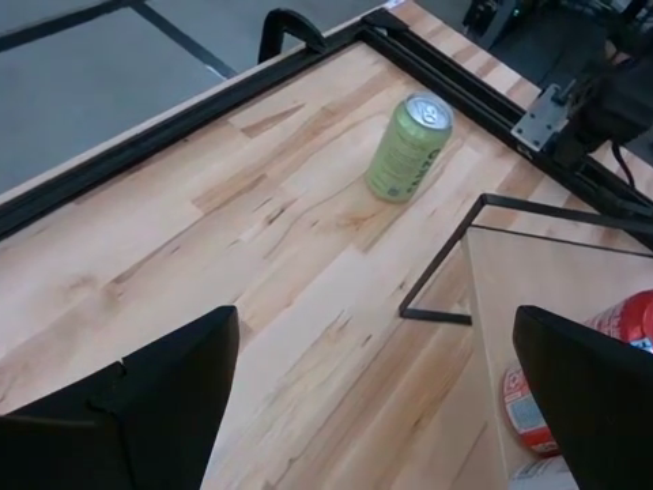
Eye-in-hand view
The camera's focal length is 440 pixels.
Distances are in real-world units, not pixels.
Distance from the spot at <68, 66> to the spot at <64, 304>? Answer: Straight line: 161.3cm.
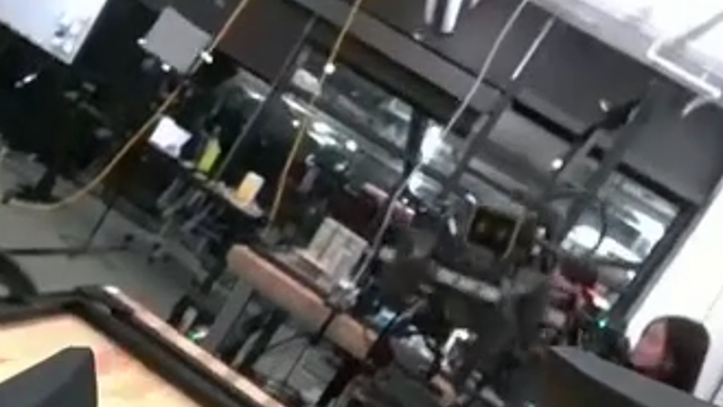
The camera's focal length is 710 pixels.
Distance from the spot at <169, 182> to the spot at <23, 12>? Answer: Straight line: 129.8cm.
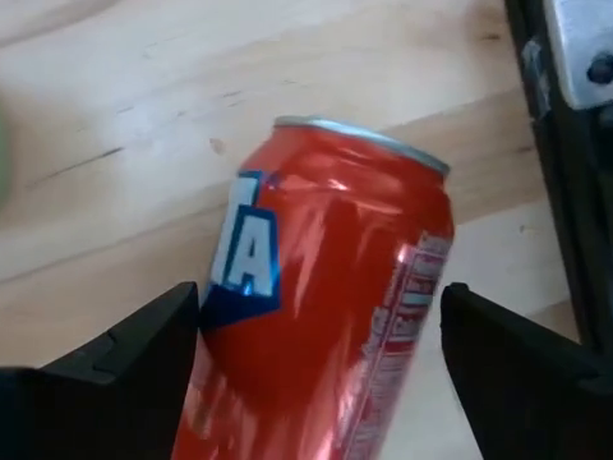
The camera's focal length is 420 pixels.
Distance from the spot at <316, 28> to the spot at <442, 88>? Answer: Straight line: 4.7cm.
